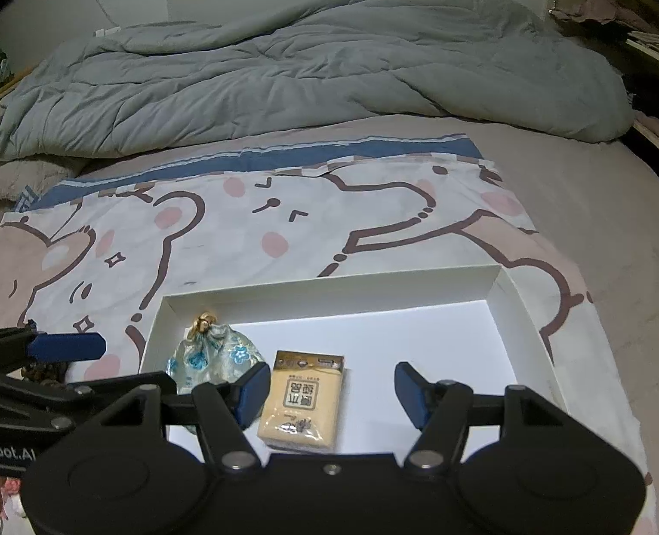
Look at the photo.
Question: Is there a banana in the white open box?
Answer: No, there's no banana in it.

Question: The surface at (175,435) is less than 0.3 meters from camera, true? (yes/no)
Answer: yes

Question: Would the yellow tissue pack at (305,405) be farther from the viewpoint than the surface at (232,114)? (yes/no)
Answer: no

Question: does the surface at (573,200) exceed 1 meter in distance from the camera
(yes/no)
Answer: no

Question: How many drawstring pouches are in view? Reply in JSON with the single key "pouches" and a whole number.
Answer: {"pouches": 1}

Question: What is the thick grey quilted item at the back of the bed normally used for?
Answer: It is normally used to keep a person warm while they sleep.

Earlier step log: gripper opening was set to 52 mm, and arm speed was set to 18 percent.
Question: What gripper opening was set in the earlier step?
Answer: The gripper opening was set to 52 mm.

